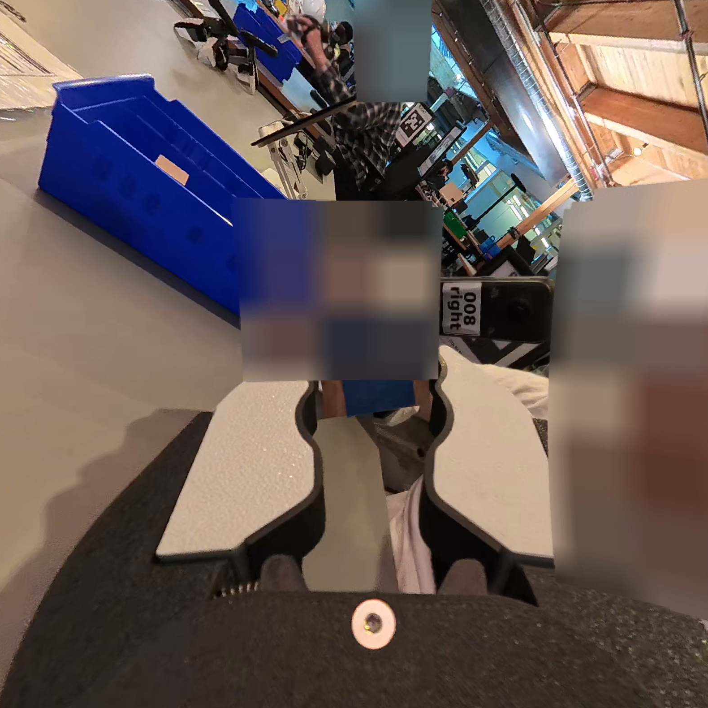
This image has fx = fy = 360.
Kindly provide the distance between the point at 179,176 and the point at 183,101. [centimetres] Roughly is fine.
56
Kindly provide the distance between the point at 292,56 and the point at 175,77. [centimetres] Roughly is fine.
110
need distance the point at 92,485 to the point at 578,38
[centimetres] Roughly is fine.
591
Find the distance between the point at 175,77 and the camera. [centimetres] Roughly is fine.
96
Let me know the depth of the point at 292,56. [centimetres] Roughly is fine.
179
The point at 425,176 is how far from the camera in centimetres? Roughly is fine.
190
What's the front-to-back distance from the point at 183,101 to the point at 578,38, relative to the camera in centimetres? Roughly is fine.
317
From this vantage point, how far off is the point at 179,176 in centimetres? Roughly is fine.
51
